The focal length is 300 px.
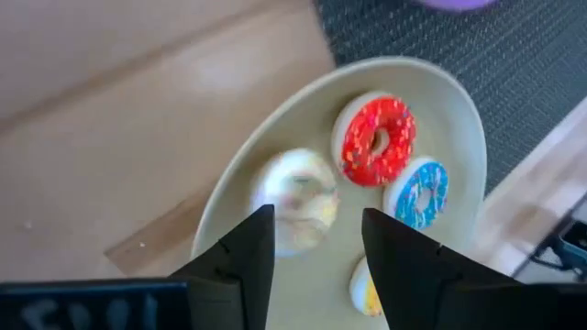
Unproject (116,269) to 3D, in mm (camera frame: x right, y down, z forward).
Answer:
(-70, 40, 115)

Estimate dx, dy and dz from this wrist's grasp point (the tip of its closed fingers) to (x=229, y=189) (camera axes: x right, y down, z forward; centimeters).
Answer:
(-3.7, -1.0, 1.2)

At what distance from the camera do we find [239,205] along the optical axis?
4.99 inches

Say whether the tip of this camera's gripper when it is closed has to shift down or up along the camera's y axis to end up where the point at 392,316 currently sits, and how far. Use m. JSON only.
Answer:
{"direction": "down", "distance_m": 0.024}

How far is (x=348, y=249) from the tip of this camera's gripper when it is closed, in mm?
64

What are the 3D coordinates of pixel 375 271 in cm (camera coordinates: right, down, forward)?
(2.6, 3.3, 9.5)

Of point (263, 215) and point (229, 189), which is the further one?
point (229, 189)

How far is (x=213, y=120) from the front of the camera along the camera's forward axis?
0.112 m

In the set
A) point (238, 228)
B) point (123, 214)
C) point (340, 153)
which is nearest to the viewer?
point (238, 228)

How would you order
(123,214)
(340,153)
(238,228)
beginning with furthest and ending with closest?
(340,153) → (123,214) → (238,228)

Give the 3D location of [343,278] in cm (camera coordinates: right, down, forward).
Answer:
(2.7, 6.3, 17.0)

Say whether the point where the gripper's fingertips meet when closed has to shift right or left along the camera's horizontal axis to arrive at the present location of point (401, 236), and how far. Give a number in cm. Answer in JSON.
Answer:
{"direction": "right", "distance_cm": 1.9}

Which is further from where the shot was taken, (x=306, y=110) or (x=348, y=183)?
(x=348, y=183)

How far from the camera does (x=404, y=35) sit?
134 millimetres

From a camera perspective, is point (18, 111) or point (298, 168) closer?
point (18, 111)

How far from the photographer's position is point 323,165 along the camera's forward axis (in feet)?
0.425

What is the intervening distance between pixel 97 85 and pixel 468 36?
17.0 cm

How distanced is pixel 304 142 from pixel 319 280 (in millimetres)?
80

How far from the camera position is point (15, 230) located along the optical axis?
0.097 metres

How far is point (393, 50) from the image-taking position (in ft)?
0.443

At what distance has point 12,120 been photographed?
8.8cm

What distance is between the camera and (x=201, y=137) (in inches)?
4.42

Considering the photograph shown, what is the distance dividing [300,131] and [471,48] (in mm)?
109

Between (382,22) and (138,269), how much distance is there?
0.476ft

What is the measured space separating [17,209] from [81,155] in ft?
0.085

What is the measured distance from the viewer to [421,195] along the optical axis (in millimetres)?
166
